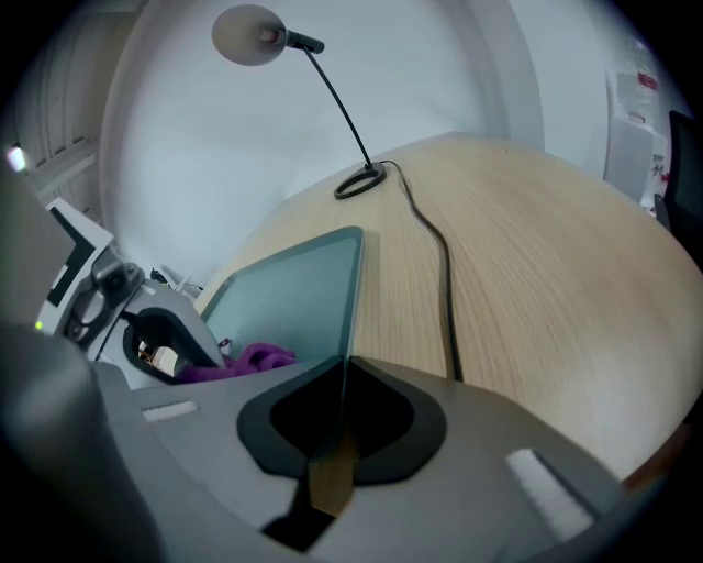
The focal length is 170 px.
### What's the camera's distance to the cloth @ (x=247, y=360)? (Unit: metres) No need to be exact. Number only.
0.10

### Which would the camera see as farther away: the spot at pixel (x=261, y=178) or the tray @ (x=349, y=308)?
spot at pixel (x=261, y=178)

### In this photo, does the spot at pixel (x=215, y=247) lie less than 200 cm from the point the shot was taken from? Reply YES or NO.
YES

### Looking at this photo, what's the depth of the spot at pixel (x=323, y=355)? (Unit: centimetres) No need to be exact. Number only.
13

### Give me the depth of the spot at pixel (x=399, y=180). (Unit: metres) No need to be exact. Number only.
0.30

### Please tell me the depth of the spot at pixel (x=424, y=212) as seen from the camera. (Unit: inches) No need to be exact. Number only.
7

